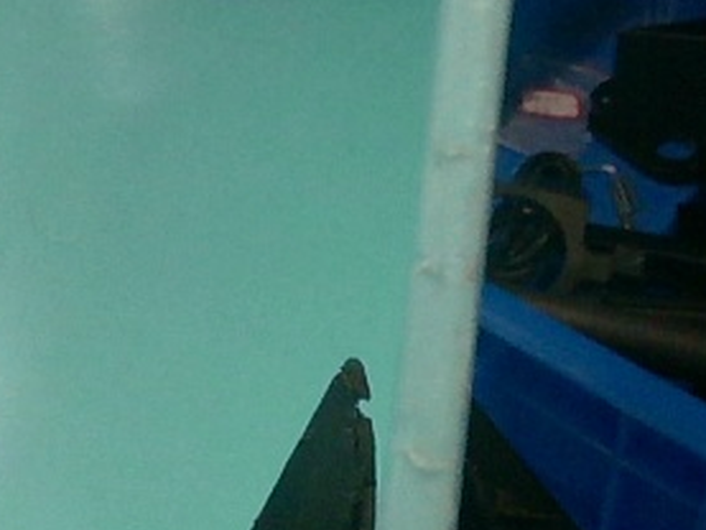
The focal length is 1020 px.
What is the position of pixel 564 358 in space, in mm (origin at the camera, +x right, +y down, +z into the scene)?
(62, 27, 311)

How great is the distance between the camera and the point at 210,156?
0.540ft

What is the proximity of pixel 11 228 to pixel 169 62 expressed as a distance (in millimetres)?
39

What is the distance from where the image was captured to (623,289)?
48.5 centimetres

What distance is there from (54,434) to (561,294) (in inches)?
13.33

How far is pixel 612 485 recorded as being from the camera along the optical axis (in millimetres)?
333

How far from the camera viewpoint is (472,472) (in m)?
0.084

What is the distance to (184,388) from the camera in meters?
0.161

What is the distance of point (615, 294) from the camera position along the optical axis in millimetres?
476

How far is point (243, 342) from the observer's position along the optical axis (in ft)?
0.525

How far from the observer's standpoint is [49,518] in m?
0.159

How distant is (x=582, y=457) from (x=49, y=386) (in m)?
0.214

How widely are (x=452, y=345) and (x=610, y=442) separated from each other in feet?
0.840

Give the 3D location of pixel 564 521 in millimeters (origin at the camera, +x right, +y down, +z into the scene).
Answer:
(16, 19, 80)

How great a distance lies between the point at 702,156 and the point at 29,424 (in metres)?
0.436

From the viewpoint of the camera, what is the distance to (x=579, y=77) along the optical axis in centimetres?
64.0

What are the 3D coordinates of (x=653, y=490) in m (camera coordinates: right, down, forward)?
(0.090, 0.067, 0.319)
